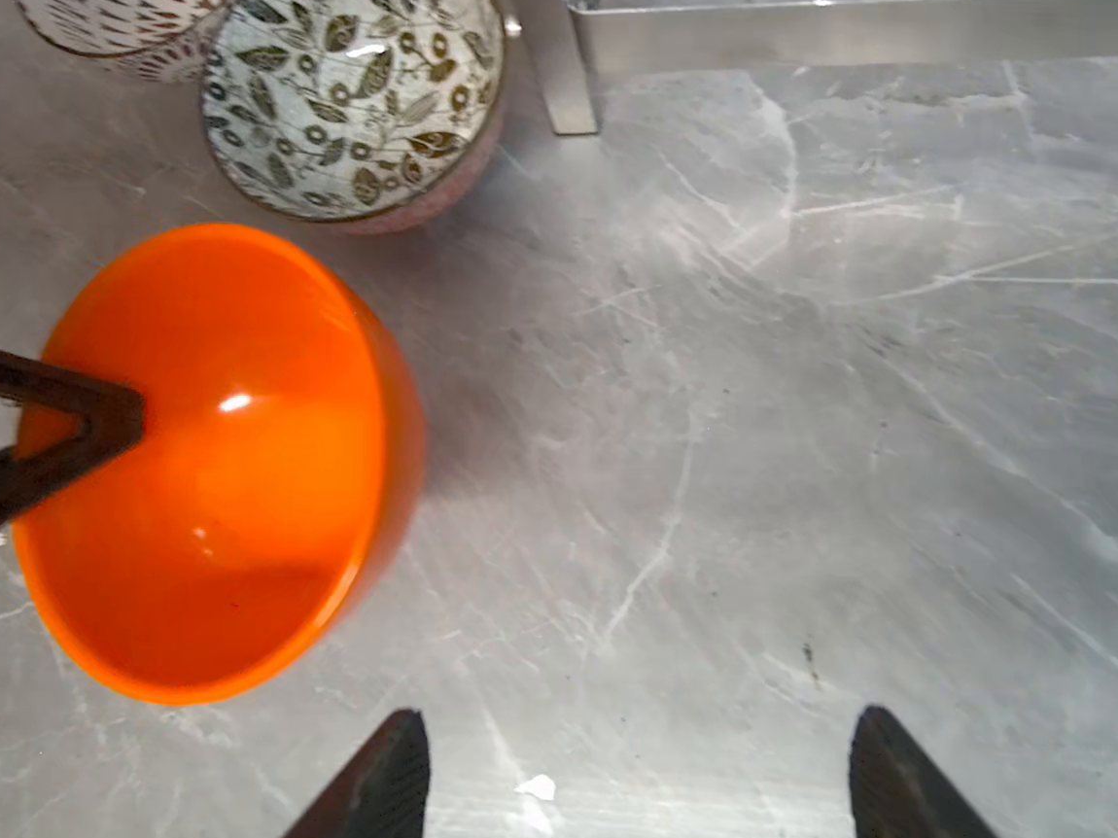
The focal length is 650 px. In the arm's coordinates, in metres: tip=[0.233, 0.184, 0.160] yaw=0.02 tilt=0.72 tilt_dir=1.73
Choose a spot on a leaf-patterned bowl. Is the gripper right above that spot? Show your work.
Leaf-patterned bowl: at (352, 91)
Where the gripper would land: (693, 629)
Offset right in the image ≈ -0.144 m
Offset up in the image ≈ 0.205 m
Image right, in the arm's axes = (cos(yaw), sin(yaw)) = (cos(0.02), sin(0.02)) = (1.000, 0.020)
Image up, in the arm's axes = (-sin(yaw), cos(yaw)) = (-0.020, 1.000)
Move = offset right · image right + offset up · image up = -0.144 · (1.000, 0.020) + 0.205 · (-0.020, 1.000) = (-0.148, 0.202) m
Goal = tip + move = (0.233, 0.184) + (-0.148, 0.202) = (0.085, 0.386) m
Distance to move = √((-0.148)² + 0.202²) = 0.250 m
Lined up (within 0.02 m)? 0.250 ≥ 0.02, so no
